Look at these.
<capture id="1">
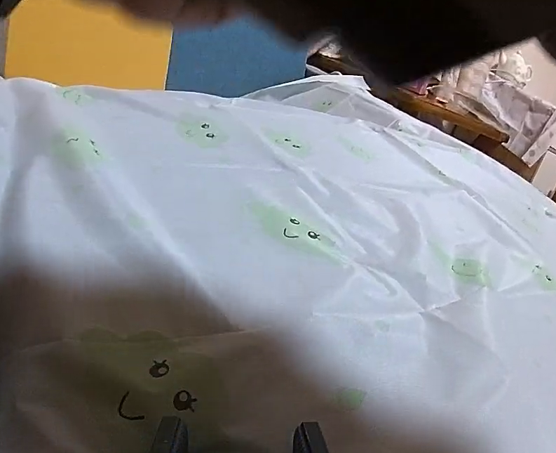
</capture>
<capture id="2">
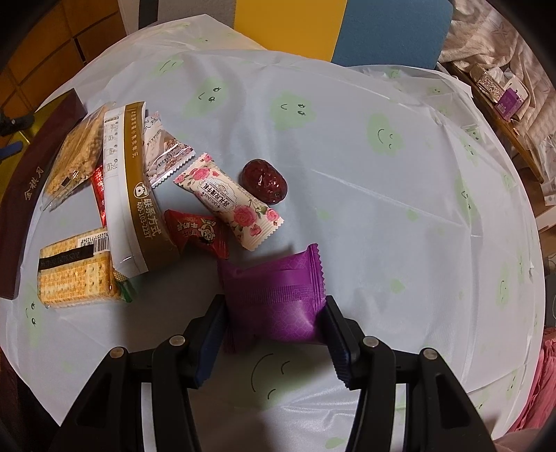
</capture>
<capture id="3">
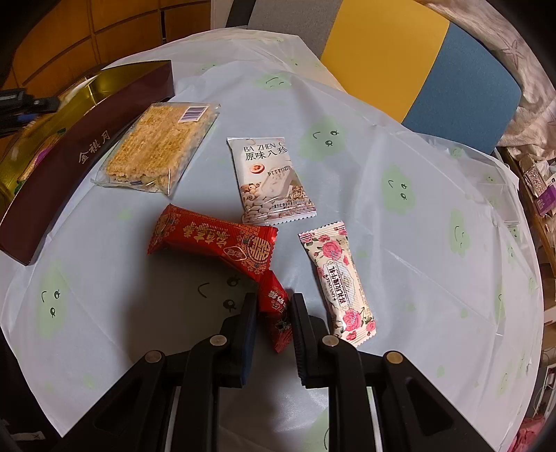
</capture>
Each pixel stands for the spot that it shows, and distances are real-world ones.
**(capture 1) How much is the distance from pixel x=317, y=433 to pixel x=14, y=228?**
165 mm.

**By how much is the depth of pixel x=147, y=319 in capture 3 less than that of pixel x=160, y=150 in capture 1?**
194 mm.

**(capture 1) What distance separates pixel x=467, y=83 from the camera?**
1501 mm.

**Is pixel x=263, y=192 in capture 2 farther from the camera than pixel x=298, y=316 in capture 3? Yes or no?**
Yes.

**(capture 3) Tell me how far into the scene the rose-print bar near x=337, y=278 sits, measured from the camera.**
121 mm.

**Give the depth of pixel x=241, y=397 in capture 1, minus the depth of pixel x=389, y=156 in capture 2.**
-35 mm.

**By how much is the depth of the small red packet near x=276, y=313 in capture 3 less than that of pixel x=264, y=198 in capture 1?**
166 mm.

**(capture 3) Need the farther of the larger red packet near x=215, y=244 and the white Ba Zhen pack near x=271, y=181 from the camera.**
The white Ba Zhen pack.

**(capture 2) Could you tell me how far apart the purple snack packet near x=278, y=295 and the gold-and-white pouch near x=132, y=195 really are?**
105 mm.

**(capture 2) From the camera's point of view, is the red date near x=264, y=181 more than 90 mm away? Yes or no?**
Yes.

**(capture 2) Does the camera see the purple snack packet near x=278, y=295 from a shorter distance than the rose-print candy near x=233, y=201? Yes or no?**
Yes.

